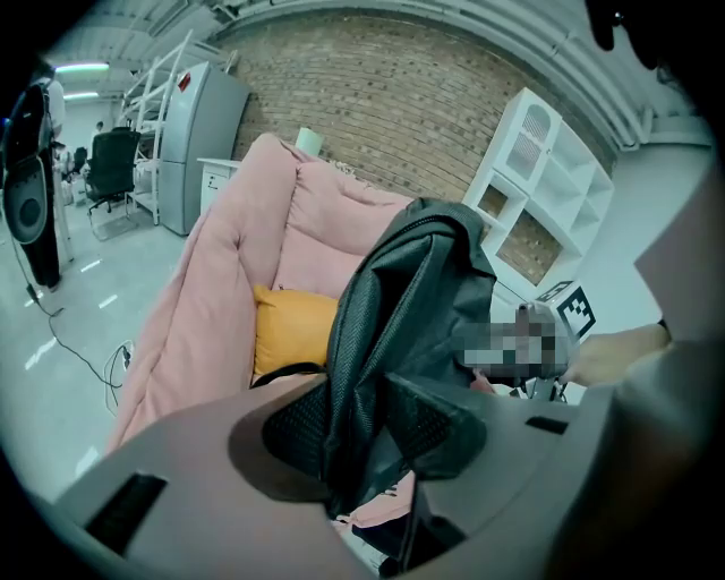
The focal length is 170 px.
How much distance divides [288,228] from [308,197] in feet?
0.305

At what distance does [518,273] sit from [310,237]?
62.13 inches

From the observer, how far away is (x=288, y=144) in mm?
358

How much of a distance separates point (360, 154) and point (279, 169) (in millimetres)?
1064

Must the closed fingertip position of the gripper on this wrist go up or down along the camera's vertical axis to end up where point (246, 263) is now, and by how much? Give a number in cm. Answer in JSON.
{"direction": "up", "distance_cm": 10.8}

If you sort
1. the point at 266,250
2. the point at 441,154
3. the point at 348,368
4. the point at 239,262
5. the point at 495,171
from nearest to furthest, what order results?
the point at 348,368 → the point at 239,262 → the point at 266,250 → the point at 495,171 → the point at 441,154

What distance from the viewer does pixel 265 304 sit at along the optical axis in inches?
11.86

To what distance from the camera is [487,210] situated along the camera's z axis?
3.342 ft

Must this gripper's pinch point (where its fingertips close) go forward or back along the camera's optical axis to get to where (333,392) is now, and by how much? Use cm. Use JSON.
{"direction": "back", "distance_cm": 2.1}

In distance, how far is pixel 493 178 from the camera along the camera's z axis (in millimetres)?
781

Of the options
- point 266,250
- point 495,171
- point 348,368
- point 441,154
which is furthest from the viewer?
point 441,154

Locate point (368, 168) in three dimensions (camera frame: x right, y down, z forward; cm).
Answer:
(6.4, -92.0, 111.7)

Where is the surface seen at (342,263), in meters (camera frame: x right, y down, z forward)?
(-0.049, -0.078, 0.478)

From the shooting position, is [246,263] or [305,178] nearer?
[246,263]

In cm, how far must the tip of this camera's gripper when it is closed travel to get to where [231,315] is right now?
25.9

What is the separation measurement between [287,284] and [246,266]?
107 mm

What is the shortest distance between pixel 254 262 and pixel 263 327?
0.135 m

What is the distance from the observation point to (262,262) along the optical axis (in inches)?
13.02

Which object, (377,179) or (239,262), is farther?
(377,179)

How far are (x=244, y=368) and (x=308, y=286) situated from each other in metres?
0.241

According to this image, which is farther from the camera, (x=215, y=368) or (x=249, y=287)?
(x=249, y=287)

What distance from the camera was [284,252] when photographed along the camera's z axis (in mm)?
398

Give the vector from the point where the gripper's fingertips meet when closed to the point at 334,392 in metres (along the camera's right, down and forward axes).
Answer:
(-0.022, 0.004, -0.022)

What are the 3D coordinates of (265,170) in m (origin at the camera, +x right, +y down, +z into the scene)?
(-0.209, -0.268, 0.304)

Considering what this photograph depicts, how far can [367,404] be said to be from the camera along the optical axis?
9.0 centimetres

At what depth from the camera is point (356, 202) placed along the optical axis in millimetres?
423

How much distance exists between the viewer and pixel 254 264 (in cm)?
31.5
